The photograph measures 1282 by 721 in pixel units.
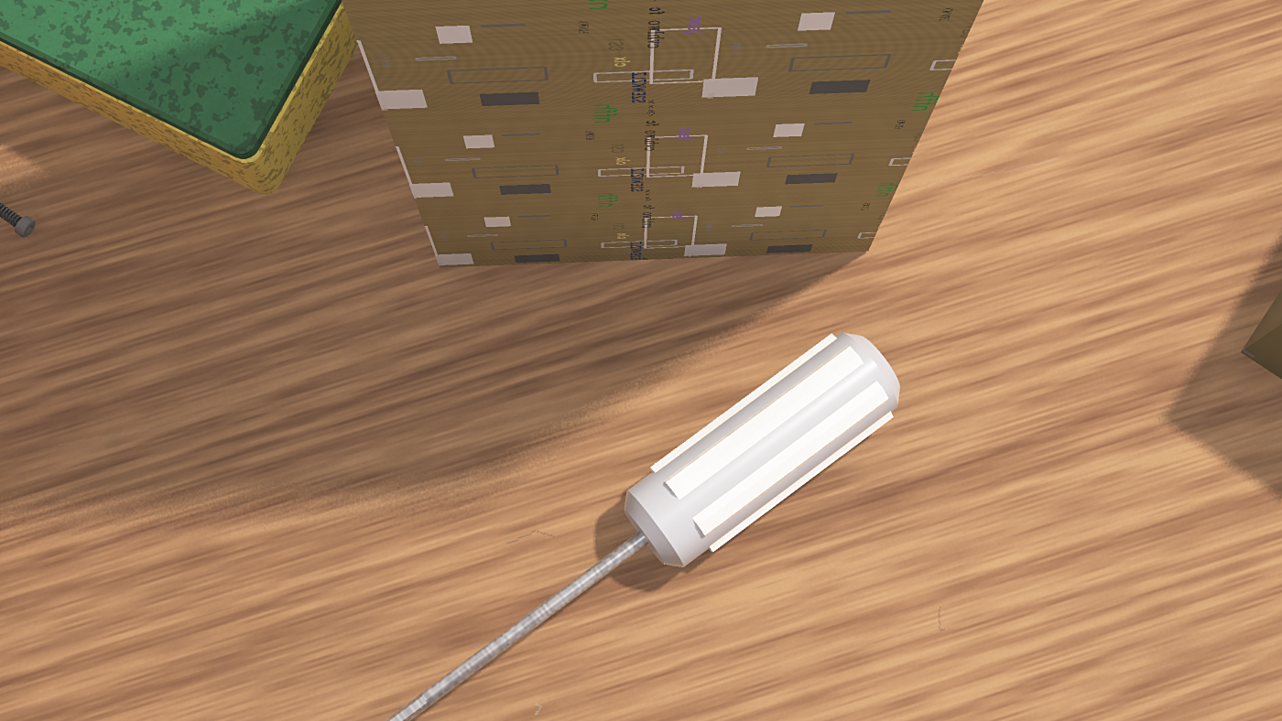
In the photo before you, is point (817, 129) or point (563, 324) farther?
point (563, 324)

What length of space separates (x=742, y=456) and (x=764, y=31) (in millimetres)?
137

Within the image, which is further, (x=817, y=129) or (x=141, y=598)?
(x=141, y=598)

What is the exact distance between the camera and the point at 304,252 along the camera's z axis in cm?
48.1

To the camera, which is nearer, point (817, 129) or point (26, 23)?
point (817, 129)

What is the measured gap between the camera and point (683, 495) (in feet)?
1.474

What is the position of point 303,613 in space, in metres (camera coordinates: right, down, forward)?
(-0.074, 0.056, 0.465)

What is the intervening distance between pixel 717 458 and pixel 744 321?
0.042 metres

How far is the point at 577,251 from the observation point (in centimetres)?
47.0

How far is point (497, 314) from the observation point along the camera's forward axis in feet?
1.570

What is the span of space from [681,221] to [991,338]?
0.080 meters

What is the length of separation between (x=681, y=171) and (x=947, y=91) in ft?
0.340

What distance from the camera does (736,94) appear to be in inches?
14.41

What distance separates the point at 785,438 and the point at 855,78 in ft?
0.370

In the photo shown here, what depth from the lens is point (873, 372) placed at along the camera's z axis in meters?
0.455

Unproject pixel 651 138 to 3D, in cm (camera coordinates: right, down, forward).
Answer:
(0.2, -4.1, 38.9)

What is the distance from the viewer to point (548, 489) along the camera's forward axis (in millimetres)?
471

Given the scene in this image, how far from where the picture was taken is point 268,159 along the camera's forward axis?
1.525 feet

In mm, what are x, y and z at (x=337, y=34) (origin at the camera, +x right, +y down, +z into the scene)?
(-68, -73, 470)

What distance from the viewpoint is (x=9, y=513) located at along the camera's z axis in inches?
18.47

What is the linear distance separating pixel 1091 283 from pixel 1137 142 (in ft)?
0.117
